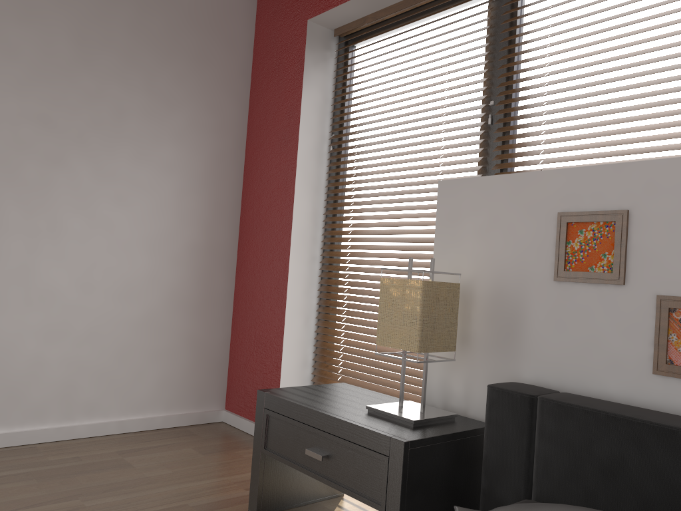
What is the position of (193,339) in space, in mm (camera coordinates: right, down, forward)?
(-779, 445, 3118)

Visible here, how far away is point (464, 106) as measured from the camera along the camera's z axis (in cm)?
245

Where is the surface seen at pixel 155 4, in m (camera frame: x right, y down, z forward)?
(-0.92, -1.25, 2.95)

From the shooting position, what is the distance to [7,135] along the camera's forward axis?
2.53m

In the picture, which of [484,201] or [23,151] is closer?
[484,201]

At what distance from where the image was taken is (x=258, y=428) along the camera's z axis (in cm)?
203

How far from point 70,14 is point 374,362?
6.89ft

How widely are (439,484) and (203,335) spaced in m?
1.85

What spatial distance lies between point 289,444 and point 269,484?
24 centimetres

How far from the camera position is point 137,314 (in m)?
2.92

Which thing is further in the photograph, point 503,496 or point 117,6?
point 117,6

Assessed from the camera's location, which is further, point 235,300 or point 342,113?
point 235,300

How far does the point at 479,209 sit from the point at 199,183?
170 cm

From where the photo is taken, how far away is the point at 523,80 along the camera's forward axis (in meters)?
2.16

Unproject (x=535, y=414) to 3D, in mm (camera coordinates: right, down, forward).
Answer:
(511, 417, 1545)

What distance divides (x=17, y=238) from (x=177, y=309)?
82 centimetres

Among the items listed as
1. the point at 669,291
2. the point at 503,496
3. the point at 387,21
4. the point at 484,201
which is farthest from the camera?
the point at 387,21

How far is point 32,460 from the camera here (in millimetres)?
2405

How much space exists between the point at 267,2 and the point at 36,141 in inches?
56.7

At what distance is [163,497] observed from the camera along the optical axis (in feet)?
6.96

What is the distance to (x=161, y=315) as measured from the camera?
3.00 metres

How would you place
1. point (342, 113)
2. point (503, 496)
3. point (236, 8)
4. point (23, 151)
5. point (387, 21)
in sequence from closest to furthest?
point (503, 496)
point (23, 151)
point (387, 21)
point (342, 113)
point (236, 8)

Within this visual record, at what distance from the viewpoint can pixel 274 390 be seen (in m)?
2.06
